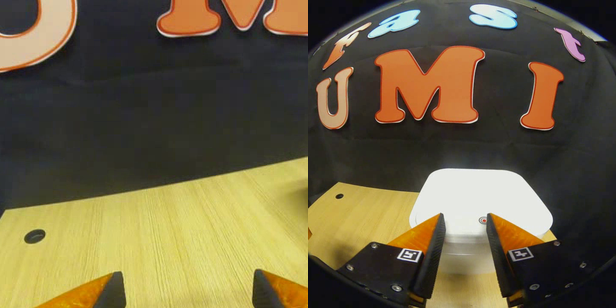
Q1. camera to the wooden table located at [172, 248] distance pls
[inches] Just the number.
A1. 17.6

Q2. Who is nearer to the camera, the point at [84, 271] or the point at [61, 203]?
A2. point at [84, 271]

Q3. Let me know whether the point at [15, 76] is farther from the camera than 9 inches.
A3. yes

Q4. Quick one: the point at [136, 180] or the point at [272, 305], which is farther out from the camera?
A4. point at [136, 180]

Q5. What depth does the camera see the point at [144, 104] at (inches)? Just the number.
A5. 20.5

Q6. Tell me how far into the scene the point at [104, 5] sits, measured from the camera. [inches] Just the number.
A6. 16.3

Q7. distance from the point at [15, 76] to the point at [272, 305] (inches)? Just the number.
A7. 21.4

